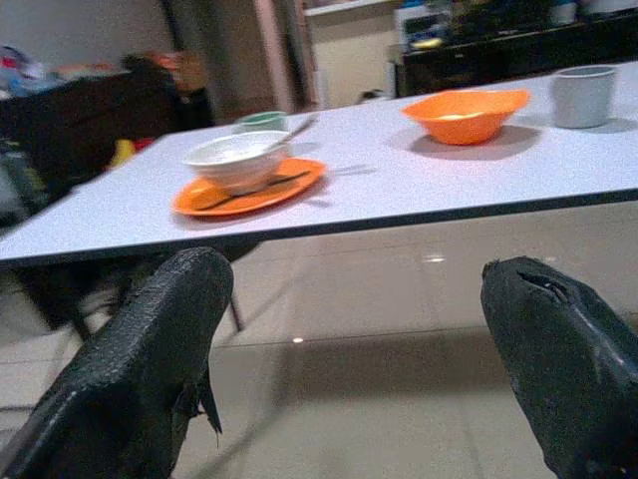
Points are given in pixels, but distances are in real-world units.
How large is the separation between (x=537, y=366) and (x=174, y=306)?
0.227 ft

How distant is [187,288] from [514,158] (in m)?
0.589

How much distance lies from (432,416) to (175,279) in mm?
994

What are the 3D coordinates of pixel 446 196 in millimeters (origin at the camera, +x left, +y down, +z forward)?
(-154, -53, 507)

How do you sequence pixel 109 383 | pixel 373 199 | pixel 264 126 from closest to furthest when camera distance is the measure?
1. pixel 109 383
2. pixel 373 199
3. pixel 264 126

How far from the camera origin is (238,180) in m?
0.576

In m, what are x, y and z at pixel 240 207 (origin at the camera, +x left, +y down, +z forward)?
(0.113, -0.043, 0.562)

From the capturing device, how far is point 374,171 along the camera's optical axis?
0.607 m

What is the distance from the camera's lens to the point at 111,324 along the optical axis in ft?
0.224

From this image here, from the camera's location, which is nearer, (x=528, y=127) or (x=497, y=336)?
(x=497, y=336)

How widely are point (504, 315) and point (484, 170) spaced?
1.680ft

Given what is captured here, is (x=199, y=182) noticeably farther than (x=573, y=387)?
Yes

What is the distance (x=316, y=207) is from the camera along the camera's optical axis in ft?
1.770

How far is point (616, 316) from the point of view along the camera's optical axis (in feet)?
0.219

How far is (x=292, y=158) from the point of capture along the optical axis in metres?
0.705

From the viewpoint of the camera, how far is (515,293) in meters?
0.084

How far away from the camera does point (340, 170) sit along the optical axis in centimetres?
62.8

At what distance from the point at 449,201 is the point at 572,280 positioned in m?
0.436

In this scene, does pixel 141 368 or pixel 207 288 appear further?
pixel 207 288

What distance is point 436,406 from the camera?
3.153ft

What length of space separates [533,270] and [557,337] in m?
0.014

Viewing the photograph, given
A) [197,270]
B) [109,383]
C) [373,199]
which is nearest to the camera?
[109,383]

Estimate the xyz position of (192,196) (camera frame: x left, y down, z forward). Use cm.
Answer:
(19.5, -6.4, 61.1)
